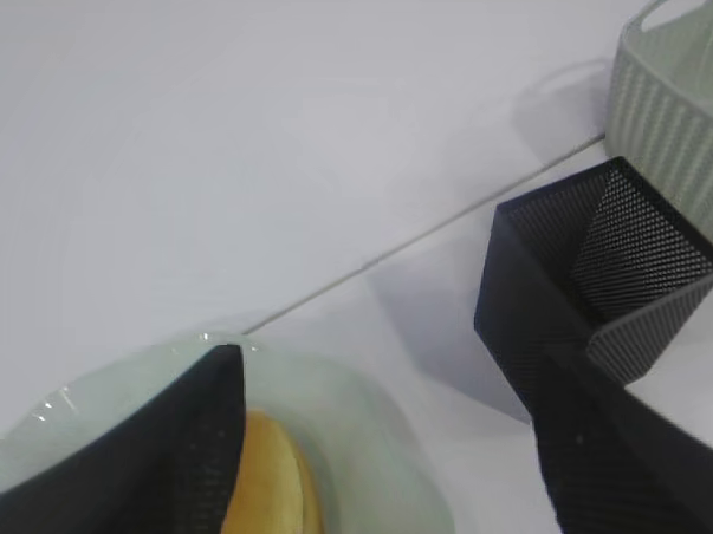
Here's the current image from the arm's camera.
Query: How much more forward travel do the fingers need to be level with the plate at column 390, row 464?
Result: 108 millimeters
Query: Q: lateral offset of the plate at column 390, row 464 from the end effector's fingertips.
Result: 2 millimeters right
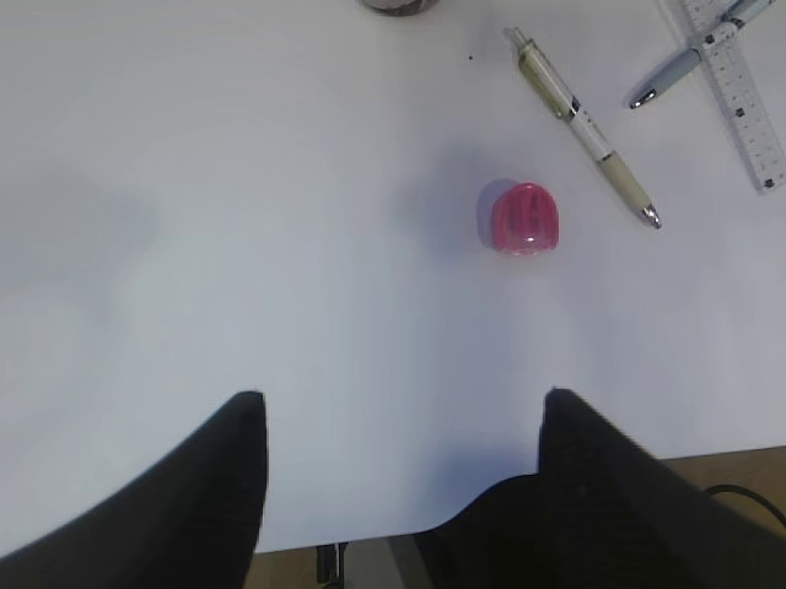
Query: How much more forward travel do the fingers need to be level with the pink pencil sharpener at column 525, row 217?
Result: 237 millimeters
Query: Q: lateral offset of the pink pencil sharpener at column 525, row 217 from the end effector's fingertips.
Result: 72 millimeters right
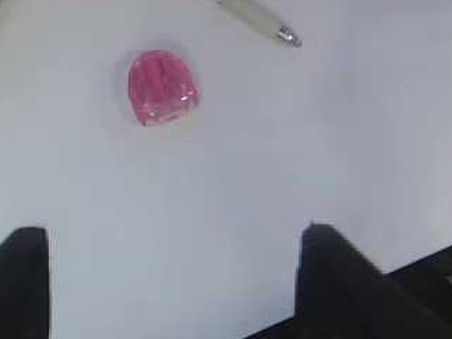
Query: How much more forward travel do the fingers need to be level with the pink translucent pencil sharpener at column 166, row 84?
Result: 263 millimeters
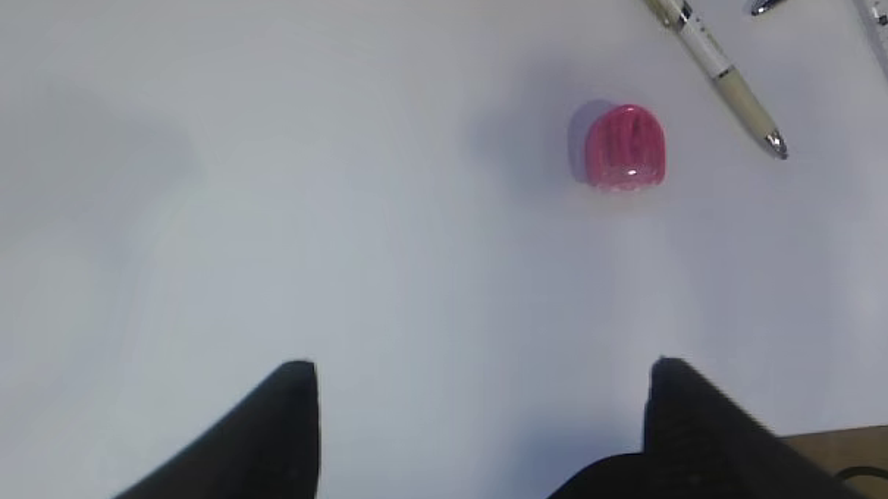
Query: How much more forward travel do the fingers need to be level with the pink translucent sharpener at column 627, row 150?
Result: 237 millimeters
